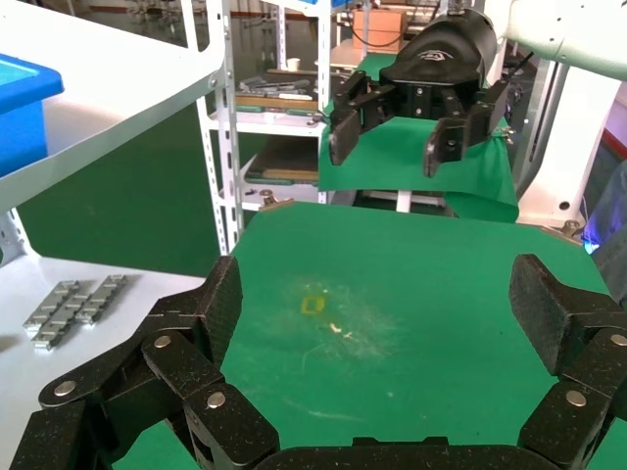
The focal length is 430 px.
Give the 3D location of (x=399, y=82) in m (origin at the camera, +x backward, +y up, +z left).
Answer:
(-0.325, 0.117, -0.066)

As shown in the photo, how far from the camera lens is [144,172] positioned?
2.918 m

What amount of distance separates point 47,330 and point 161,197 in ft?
6.626

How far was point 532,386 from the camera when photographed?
0.483m

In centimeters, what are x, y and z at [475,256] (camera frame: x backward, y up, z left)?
(-70.8, -3.6, -27.7)

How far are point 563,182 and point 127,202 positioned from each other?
2.394m

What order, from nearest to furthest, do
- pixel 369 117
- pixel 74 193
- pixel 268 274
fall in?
pixel 369 117 < pixel 268 274 < pixel 74 193

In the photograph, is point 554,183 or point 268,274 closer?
point 268,274

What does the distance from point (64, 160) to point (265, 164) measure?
1745 mm

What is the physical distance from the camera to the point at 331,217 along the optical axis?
80.2 centimetres

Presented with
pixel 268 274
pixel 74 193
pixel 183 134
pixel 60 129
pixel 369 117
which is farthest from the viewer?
pixel 183 134

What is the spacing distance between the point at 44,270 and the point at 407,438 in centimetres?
76.4

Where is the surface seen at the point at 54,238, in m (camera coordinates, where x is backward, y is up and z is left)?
(-2.271, -0.018, 1.319)

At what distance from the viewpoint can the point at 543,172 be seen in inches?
80.32

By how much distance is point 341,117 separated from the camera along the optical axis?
1.029 ft

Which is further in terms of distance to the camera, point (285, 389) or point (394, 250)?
point (394, 250)

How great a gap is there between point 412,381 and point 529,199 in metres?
1.946

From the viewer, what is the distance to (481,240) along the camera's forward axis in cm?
74.8

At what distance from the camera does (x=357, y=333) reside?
0.554m

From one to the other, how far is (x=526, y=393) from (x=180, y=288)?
0.604 metres

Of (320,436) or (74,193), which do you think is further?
(74,193)

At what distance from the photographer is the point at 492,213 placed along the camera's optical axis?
4.628ft

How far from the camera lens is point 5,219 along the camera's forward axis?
2.824ft
